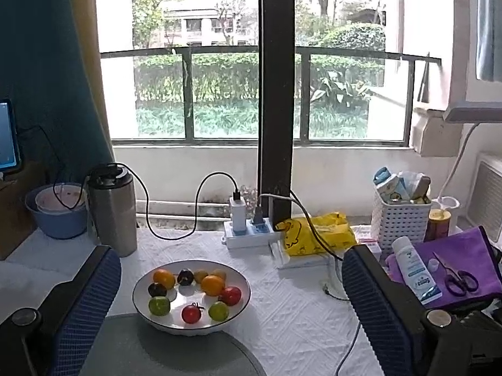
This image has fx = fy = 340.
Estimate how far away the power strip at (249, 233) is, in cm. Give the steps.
Actual span ≈ 10.7 cm
Edges: (224, 235), (278, 231)
Span in pixels = √((278 - 224)² + (235 - 231)²) = 54 px
Distance from the camera = focal length · actual span / span in pixels = 340 · 10.7 / 54 = 67.4 cm
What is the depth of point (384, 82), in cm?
205.6
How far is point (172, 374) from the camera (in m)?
0.354
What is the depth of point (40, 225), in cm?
62.7
